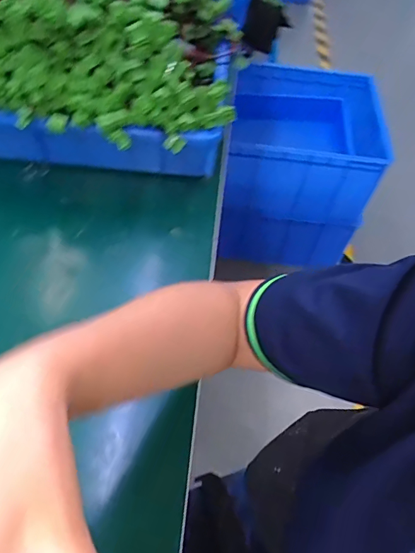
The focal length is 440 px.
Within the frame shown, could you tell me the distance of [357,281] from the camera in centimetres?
27.3

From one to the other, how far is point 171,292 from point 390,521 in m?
0.185

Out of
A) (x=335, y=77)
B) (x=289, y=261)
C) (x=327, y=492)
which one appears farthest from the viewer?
(x=289, y=261)

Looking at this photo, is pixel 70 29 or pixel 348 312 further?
pixel 70 29

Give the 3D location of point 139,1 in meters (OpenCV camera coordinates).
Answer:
(-0.075, -0.303, 0.480)

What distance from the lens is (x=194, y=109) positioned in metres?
0.493

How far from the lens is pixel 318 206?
1208 mm

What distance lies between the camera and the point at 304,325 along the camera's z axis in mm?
274

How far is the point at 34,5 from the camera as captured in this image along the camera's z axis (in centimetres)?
41.2

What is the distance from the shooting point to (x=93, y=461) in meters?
0.346

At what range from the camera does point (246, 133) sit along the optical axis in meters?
1.094

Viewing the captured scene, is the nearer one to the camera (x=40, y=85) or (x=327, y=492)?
(x=327, y=492)

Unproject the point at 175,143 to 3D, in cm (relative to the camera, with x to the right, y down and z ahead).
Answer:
(-3.6, -15.1, 49.5)

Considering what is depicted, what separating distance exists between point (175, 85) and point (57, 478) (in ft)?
1.381

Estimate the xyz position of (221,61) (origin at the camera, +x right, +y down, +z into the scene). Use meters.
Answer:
(0.019, -0.288, 0.585)

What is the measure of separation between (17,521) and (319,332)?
185mm

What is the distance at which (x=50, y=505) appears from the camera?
0.151 meters

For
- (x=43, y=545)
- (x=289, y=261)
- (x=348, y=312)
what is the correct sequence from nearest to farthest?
(x=43, y=545) < (x=348, y=312) < (x=289, y=261)

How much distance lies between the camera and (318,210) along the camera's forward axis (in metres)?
1.222

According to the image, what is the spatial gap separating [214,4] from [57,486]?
0.625 meters

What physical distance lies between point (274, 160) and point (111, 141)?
2.190 ft

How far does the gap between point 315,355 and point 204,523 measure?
1.076ft

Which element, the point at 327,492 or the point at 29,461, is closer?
the point at 29,461
